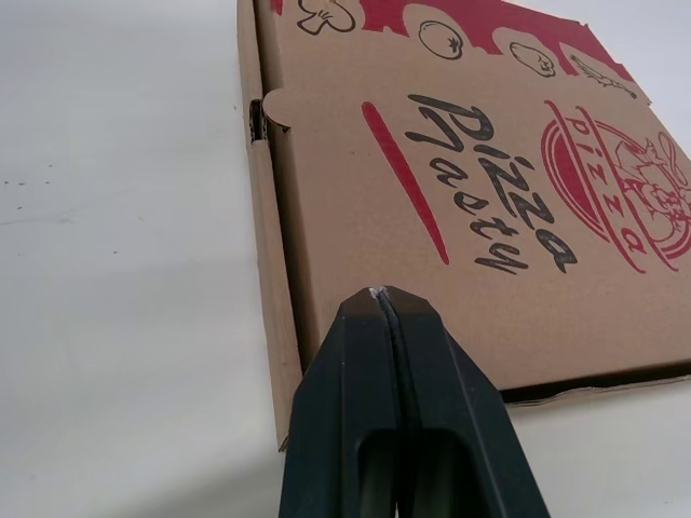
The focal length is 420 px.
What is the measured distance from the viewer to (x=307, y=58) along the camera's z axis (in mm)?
133

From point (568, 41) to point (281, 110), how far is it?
159 mm

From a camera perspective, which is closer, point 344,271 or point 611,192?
point 344,271

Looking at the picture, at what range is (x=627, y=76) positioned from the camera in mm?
204

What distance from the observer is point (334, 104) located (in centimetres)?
12.7

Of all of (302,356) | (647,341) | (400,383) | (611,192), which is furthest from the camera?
(611,192)

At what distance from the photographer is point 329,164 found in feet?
0.376

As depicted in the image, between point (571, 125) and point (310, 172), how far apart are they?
114 mm

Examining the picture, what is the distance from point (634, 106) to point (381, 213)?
157 millimetres

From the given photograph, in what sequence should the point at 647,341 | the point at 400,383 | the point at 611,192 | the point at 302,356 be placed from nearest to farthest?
1. the point at 400,383
2. the point at 302,356
3. the point at 647,341
4. the point at 611,192

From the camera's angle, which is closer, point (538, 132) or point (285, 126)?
point (285, 126)

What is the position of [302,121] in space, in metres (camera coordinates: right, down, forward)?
(-0.012, -0.040, 0.119)

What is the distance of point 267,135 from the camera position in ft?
0.390

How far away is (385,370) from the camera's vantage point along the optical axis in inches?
2.55

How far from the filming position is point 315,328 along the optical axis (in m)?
0.094

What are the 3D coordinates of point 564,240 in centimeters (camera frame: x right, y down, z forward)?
(6.7, -0.6, 13.0)

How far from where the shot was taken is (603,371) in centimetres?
11.0

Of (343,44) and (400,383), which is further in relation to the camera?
(343,44)

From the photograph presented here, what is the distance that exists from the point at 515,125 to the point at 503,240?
52mm

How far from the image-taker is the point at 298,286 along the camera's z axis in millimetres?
102

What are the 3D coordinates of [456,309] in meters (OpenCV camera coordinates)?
(0.027, 0.012, 0.106)

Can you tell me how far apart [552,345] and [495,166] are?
59 mm

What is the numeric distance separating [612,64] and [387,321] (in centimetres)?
20.9
